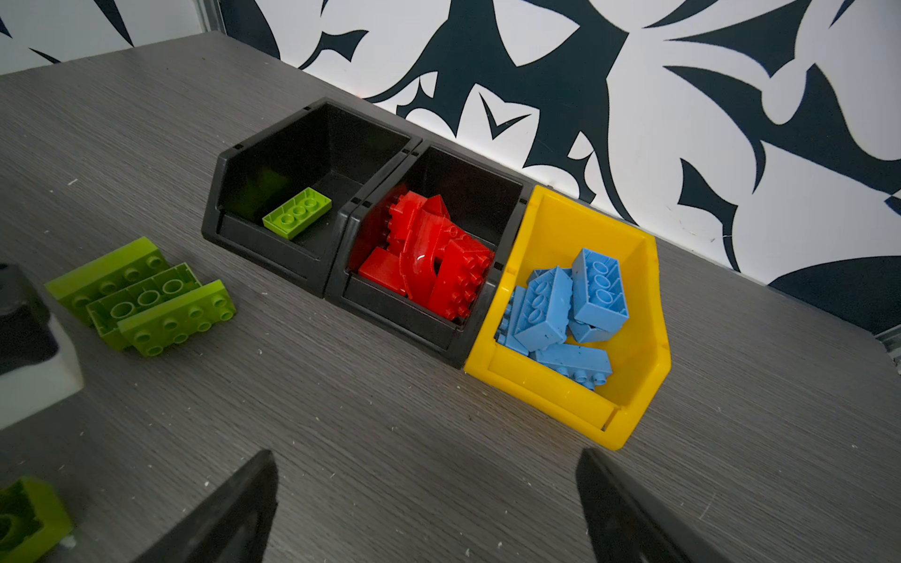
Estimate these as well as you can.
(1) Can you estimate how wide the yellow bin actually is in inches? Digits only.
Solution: 4.7
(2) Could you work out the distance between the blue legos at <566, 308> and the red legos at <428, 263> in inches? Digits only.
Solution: 4.4
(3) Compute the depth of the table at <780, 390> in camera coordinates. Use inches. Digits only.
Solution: 12.4
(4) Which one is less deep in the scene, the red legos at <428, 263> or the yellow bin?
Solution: yellow bin
